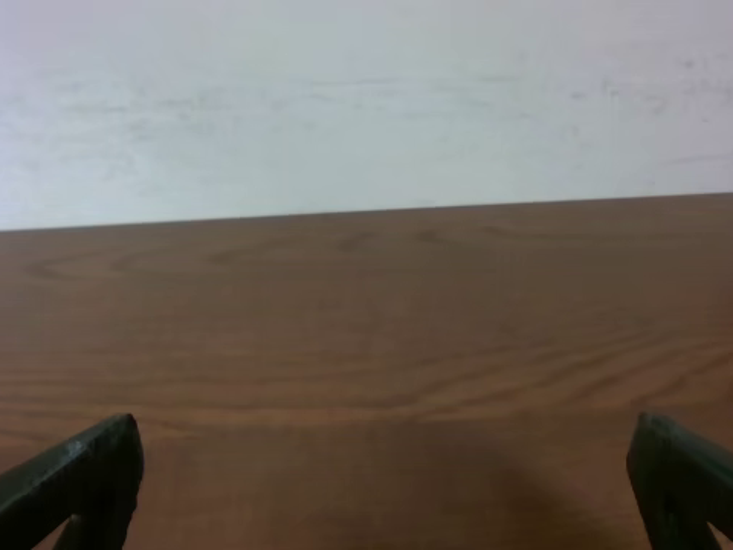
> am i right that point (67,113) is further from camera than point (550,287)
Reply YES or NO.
YES
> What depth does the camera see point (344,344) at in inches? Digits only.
15.4
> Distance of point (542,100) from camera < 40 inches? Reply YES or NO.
YES
